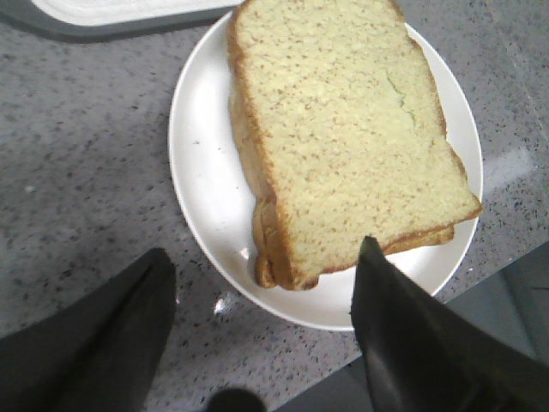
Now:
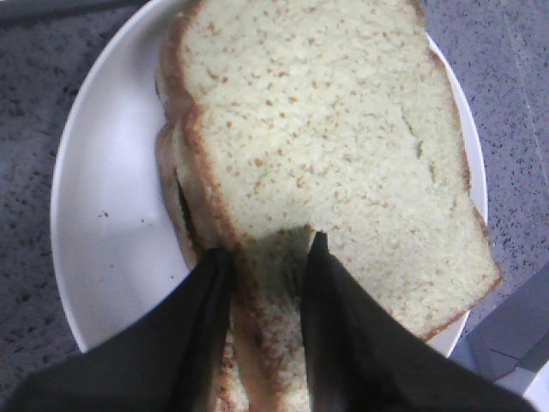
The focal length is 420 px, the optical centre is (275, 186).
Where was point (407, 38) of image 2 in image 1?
[389, 28]
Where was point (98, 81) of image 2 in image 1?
[200, 56]
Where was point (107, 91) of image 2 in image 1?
[205, 64]
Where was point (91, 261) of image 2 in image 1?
[189, 166]
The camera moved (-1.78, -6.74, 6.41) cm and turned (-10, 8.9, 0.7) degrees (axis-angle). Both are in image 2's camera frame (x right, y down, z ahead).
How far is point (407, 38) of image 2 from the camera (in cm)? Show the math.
Match in image 1: (389, 28)
Lens distortion: small
Corrected for the turn = (389, 28) rotated by (10, -8.9, -0.7) degrees = (325, -57)
Parallax in y = -57 - 38 = -95 px
Pixels from centre = -57 - 186 = -243 px
Depth = (focal length · move down - pixels from centre · move ahead) / parallax = (420 · (-6.74) - (-243) · 6.41) / (-95) = (-2830.8 - (-1557.63)) / (-95) = -1273.17 / (-95) = 13.4 cm
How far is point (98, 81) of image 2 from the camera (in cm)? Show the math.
Match in image 1: (200, 56)
Lens distortion: small
Corrected for the turn = (200, 56) rotated by (10, -8.9, -0.7) degrees = (119, -36)
Parallax in y = -36 - 81 = -117 px
Pixels from centre = -36 - 186 = -222 px
Depth = (focal length · move down - pixels from centre · move ahead) / parallax = (420 · (-6.74) - (-222) · 6.41) / (-117) = (-2830.8 - (-1423.02)) / (-117) = -1407.78 / (-117) = 12.0 cm
